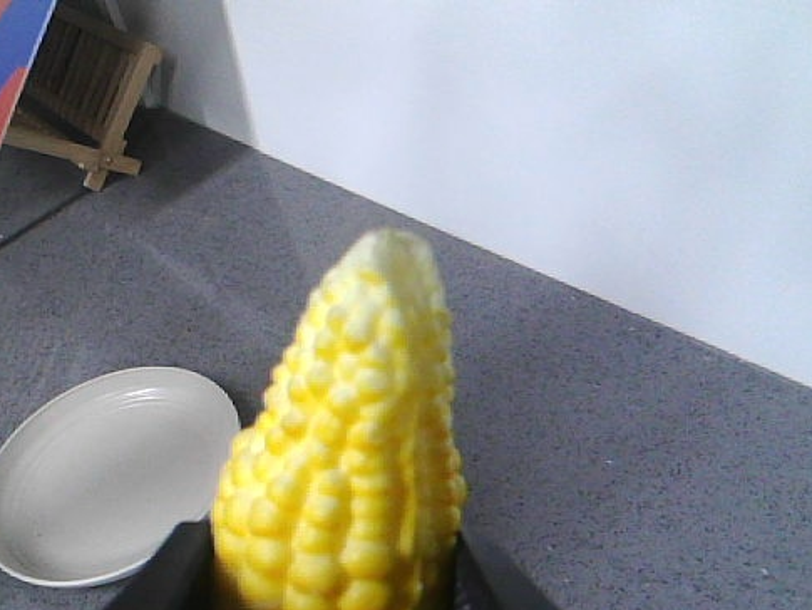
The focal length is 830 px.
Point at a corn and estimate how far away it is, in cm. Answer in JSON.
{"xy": [335, 515], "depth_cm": 9.8}
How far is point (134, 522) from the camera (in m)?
0.60
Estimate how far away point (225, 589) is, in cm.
10.7
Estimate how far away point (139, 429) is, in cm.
66.2
